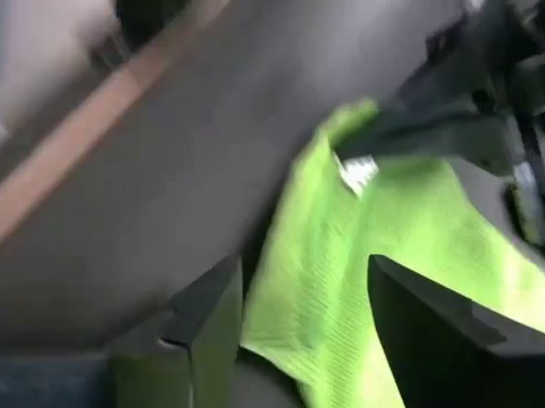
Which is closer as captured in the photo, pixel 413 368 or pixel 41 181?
pixel 413 368

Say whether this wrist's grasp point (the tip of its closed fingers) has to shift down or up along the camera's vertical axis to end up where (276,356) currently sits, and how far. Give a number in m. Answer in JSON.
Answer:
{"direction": "down", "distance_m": 0.042}

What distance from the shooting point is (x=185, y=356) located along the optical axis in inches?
2.43

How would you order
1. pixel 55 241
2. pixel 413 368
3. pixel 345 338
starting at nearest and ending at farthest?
pixel 413 368
pixel 55 241
pixel 345 338

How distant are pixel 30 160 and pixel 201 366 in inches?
4.19

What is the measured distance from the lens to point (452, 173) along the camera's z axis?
0.772ft

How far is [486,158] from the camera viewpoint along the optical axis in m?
0.18

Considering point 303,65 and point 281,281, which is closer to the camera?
point 281,281

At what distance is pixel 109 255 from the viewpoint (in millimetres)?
136

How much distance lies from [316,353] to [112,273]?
89 millimetres

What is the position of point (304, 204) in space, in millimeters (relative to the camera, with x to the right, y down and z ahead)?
(15, 0, 178)

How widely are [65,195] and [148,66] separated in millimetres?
69

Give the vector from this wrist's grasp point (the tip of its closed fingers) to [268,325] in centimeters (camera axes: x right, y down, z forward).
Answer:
(-1.1, 3.1, 4.1)

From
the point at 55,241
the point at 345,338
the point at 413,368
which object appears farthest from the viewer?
the point at 345,338

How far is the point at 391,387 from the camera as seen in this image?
17.4 cm

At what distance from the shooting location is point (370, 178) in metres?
0.21

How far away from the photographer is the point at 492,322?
6.7 centimetres

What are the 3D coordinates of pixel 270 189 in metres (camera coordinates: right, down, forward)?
(-0.001, -0.007, 0.176)

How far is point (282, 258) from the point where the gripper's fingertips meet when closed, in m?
0.05

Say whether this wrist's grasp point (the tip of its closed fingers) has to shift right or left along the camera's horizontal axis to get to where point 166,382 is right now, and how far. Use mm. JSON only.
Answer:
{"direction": "left", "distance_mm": 25}

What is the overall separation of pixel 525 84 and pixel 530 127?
23 millimetres

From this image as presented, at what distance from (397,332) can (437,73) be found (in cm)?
13.4

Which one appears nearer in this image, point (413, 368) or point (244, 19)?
point (413, 368)

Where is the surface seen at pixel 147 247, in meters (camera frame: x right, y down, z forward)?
(-0.049, 0.017, 0.143)

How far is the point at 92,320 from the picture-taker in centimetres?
12.7

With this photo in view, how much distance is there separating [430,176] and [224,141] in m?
0.13

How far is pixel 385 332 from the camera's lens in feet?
0.30
